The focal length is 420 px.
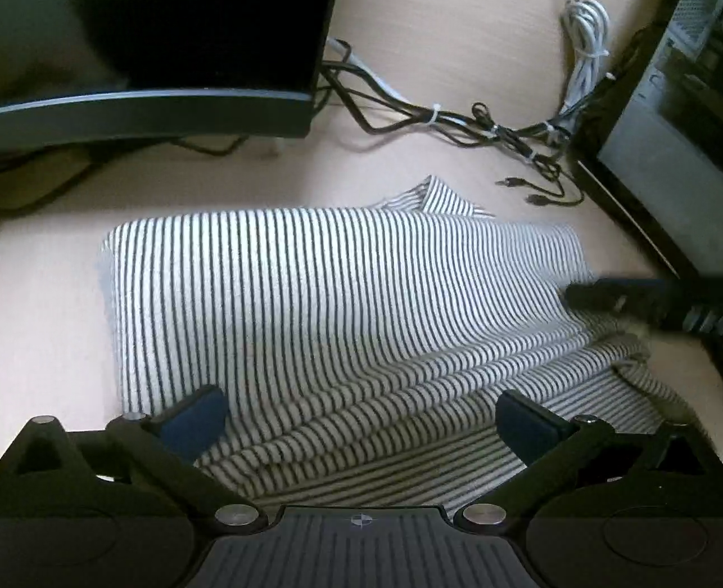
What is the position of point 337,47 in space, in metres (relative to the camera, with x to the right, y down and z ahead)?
(-0.019, -0.188, 0.287)

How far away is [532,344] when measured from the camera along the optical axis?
209 mm

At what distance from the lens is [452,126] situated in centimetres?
39.3

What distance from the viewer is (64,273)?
0.613 feet

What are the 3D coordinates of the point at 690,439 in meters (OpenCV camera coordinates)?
(0.074, 0.033, 0.070)

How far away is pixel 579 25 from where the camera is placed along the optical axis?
1.085ft

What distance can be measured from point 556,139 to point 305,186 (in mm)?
313

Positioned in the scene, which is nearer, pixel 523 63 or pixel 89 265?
pixel 89 265

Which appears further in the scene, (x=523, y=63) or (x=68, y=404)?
(x=523, y=63)

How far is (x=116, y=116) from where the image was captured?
13.1 centimetres

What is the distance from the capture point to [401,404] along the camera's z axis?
0.170 m

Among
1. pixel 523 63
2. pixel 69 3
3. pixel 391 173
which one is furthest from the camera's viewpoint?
pixel 523 63

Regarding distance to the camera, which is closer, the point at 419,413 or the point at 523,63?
the point at 419,413

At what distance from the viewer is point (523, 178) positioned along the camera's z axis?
377mm

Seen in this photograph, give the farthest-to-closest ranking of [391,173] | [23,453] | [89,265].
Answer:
[391,173], [89,265], [23,453]

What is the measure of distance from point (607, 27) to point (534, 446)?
436 mm

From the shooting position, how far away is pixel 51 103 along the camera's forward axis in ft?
0.373

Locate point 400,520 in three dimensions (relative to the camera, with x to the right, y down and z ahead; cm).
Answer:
(0.6, 3.6, 6.0)

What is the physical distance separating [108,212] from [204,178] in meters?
0.069

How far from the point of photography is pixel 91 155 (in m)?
0.246

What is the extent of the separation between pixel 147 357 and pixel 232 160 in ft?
0.582

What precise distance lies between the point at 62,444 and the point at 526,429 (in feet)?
0.400

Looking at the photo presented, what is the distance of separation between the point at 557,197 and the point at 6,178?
466 millimetres
